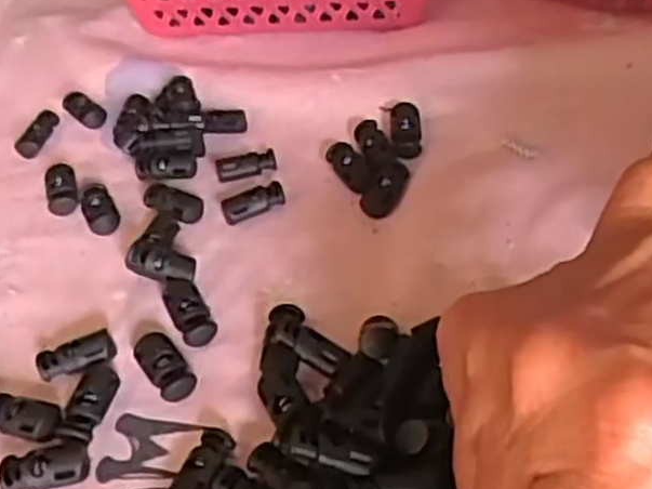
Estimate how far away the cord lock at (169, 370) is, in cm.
30.7
